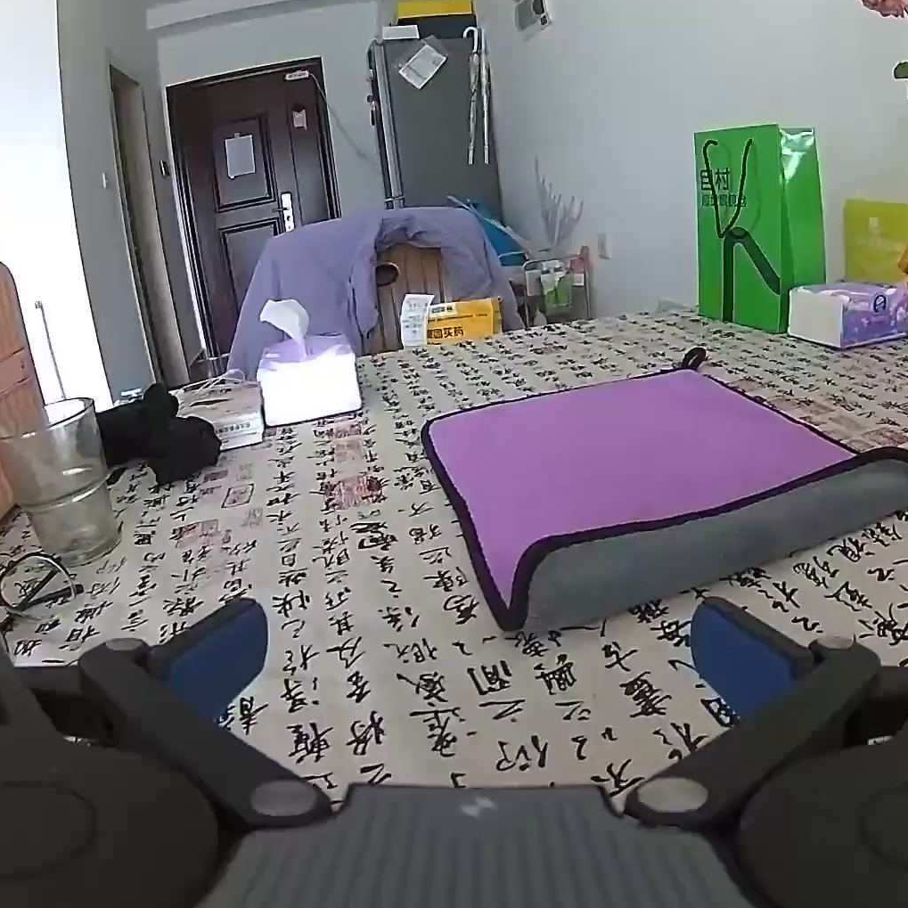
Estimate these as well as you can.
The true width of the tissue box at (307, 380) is 10cm.
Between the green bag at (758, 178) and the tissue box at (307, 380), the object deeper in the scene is the green bag.
